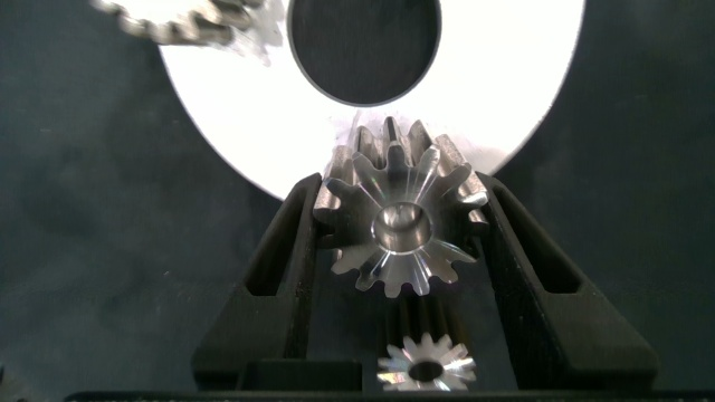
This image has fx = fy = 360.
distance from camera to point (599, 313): 3 in
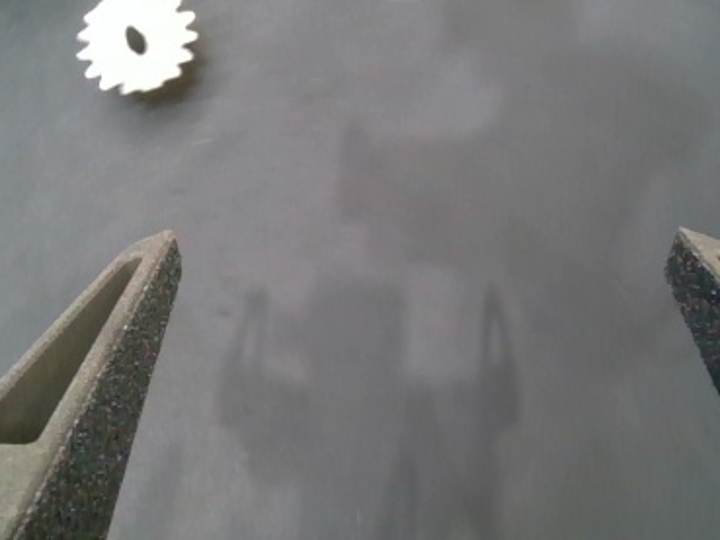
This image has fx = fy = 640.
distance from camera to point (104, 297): 4 in
